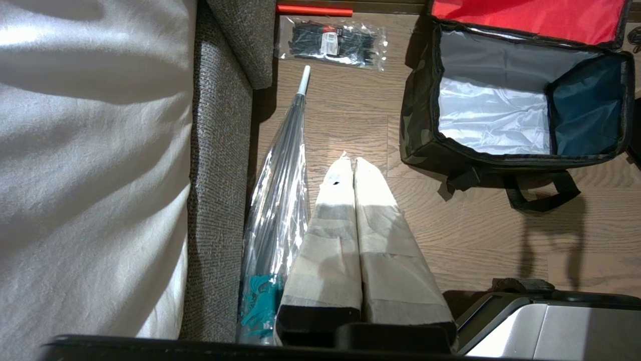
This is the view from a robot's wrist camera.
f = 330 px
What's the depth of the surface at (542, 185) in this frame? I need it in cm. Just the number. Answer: 65.3
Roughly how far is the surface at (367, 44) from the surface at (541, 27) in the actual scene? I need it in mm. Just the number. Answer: 319
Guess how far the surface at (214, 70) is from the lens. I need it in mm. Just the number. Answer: 373
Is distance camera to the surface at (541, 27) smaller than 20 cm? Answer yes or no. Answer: no
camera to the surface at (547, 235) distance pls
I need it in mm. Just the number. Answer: 641
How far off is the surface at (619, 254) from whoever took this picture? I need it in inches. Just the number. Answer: 25.0
